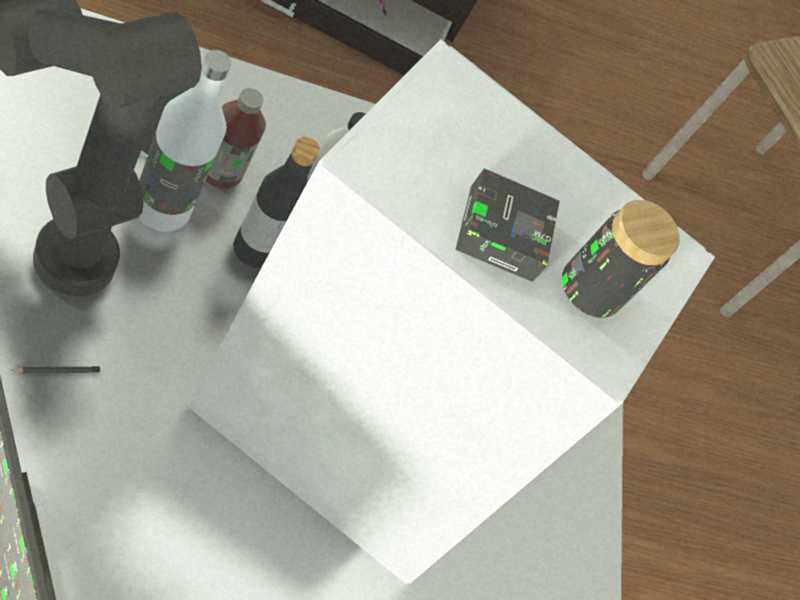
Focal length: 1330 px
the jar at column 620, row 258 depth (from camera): 1.11 m
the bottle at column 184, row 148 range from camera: 1.54 m
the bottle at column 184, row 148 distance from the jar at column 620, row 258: 0.62 m
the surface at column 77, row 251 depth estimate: 1.55 m
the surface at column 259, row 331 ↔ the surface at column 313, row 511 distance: 0.29 m
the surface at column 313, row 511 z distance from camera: 1.57 m
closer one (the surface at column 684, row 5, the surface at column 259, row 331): the surface at column 259, row 331
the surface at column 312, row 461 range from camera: 1.51 m
